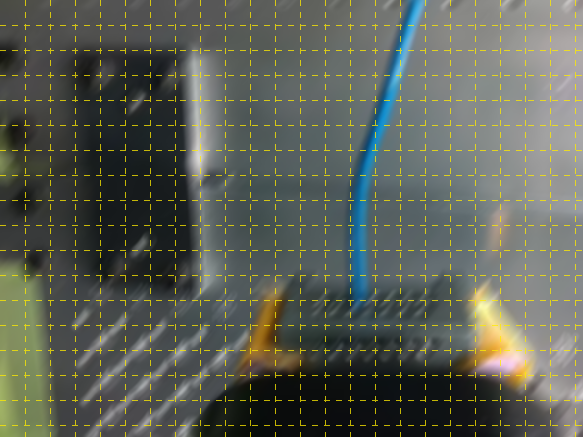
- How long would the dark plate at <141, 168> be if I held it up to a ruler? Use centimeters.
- Judging from the image, the dark plate at <141, 168> is about 9.7 cm long.
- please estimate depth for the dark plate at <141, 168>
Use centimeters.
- The camera is separated from the dark plate at <141, 168> by 22.5 cm.
